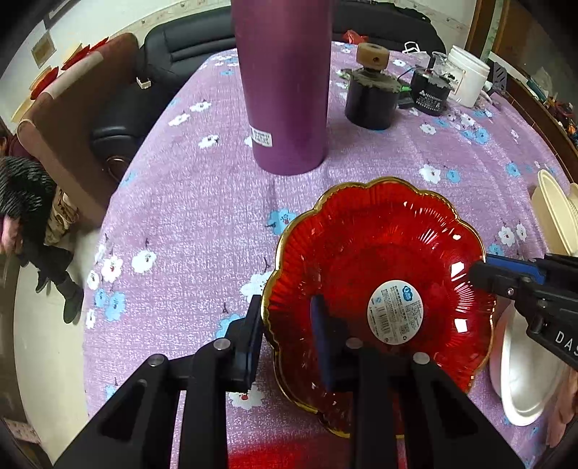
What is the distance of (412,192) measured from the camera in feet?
0.397

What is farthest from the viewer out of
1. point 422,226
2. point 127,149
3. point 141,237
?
point 127,149

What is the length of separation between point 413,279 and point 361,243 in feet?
0.152

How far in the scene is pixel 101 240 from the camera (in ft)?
0.500

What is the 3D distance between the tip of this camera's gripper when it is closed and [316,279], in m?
0.022

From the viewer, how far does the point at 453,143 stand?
7.88 inches

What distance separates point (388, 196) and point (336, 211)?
1.41 inches

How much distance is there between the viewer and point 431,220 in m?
0.126

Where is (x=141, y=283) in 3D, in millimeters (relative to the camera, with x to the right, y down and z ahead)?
(-108, 29, 136)

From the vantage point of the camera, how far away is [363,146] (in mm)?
192

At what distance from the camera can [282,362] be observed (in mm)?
93

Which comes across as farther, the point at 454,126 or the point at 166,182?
the point at 454,126

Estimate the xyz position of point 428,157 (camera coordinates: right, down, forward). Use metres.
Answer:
(0.148, -0.091, 0.187)

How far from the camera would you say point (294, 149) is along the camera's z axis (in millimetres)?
155

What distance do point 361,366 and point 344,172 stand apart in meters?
0.153

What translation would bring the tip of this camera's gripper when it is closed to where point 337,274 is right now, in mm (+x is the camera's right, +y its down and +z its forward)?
(32, -15, 7)

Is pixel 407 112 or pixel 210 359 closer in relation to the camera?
pixel 210 359

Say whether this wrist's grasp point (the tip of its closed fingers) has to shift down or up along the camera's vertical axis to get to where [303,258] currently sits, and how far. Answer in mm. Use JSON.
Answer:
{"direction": "up", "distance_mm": 26}

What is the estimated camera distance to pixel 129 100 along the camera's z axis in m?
0.745

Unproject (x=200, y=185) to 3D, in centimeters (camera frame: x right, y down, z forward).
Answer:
(-7.4, -4.9, 17.3)

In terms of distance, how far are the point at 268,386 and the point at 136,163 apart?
248mm

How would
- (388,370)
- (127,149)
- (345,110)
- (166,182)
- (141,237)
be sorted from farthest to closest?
(127,149) > (345,110) > (166,182) > (141,237) > (388,370)

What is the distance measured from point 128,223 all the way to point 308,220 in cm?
15.3

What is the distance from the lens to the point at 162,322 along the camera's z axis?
0.416ft

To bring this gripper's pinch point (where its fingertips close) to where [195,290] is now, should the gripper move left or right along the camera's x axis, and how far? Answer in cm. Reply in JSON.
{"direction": "left", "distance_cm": 6.2}

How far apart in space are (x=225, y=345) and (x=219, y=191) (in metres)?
0.128

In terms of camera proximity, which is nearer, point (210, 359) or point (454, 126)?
point (210, 359)
